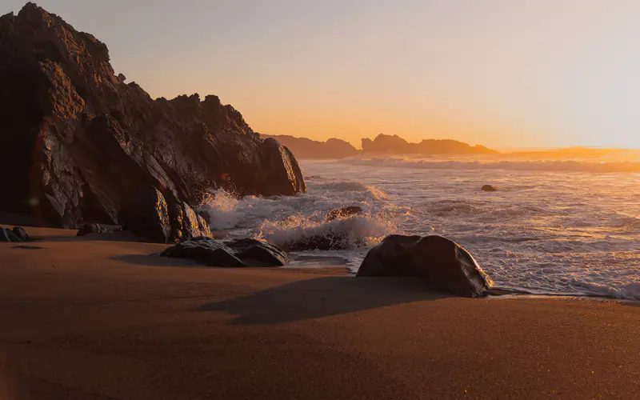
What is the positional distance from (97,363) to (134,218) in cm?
677

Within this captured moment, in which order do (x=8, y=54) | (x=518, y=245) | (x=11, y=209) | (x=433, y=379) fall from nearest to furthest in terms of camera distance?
(x=433, y=379), (x=518, y=245), (x=11, y=209), (x=8, y=54)

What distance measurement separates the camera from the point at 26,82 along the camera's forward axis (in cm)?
1196

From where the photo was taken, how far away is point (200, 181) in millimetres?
17797

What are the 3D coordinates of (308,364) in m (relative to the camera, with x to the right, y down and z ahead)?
(-0.05, 0.75, 2.18)

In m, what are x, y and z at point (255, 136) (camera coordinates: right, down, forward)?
(-3.17, -3.13, 23.42)

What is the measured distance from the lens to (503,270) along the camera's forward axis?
20.6 ft

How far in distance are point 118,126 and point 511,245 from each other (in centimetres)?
1085

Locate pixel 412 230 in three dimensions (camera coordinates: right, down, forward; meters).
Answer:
(2.09, 0.70, 10.78)

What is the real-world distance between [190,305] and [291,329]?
871 mm

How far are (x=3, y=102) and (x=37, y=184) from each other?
3.05 metres

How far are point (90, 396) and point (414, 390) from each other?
1255 mm

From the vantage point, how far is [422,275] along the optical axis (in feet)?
15.7

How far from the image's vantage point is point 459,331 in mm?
2893

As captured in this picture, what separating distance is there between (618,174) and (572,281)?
106 ft

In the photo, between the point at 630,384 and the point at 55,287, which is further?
the point at 55,287

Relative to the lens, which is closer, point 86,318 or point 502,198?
point 86,318

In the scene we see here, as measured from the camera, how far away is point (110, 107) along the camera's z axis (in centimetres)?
1495

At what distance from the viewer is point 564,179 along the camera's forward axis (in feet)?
91.6

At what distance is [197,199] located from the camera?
16.2 m

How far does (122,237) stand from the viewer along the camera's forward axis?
7.98 meters

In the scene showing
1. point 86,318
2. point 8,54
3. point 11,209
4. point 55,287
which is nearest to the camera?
point 86,318
